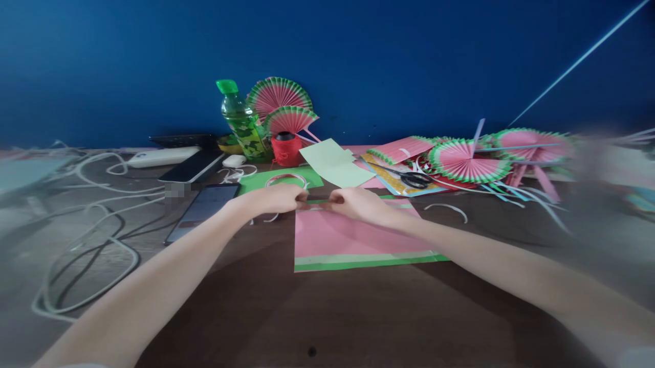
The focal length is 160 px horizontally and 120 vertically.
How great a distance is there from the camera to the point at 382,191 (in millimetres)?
327

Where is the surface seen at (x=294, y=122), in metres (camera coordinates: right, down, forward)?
(-0.061, -0.189, 0.369)

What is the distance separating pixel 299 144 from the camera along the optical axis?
1.187 ft

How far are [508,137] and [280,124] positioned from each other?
20.83 inches

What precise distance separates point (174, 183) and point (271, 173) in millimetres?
186

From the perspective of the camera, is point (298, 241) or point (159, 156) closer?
point (298, 241)

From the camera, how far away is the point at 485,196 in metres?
0.311

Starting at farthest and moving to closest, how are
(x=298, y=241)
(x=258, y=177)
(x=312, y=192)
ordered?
(x=258, y=177) > (x=312, y=192) > (x=298, y=241)

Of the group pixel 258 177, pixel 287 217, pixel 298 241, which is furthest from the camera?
pixel 258 177

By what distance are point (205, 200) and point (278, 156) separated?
0.182 m

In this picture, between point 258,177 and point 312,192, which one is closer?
point 312,192

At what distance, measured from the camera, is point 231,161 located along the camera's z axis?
1.285 feet

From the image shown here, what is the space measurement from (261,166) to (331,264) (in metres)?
0.327

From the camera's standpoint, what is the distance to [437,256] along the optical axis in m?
0.224

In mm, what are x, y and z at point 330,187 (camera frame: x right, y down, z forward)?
(18, 6, 339)

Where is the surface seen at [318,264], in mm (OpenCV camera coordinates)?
(-5, 140, 217)

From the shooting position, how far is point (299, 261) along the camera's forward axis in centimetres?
22.2

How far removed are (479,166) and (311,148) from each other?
0.353 metres

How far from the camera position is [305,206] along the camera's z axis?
11.15 inches

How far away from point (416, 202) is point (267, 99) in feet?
1.351

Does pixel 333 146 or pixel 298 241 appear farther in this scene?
pixel 333 146

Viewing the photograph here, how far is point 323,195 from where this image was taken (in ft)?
1.048

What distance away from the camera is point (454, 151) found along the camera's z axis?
36.0cm
